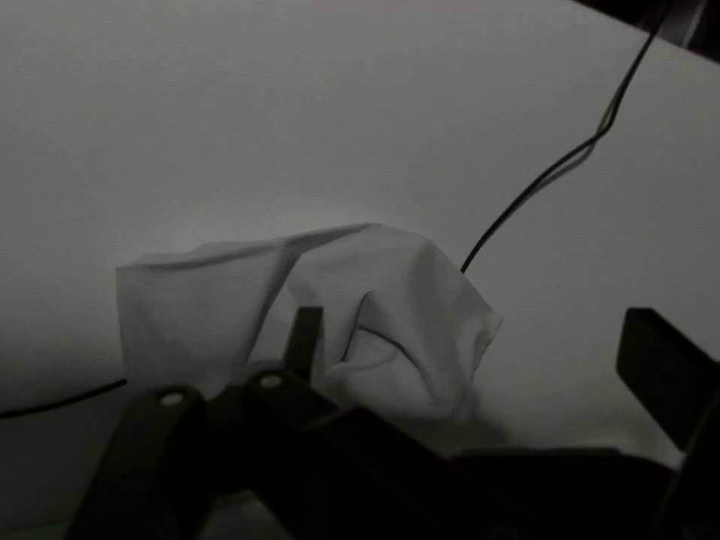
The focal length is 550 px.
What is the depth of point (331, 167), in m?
0.356
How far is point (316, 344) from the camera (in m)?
0.137
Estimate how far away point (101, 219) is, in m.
0.326
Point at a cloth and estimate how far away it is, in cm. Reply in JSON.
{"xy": [212, 298], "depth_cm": 34.1}
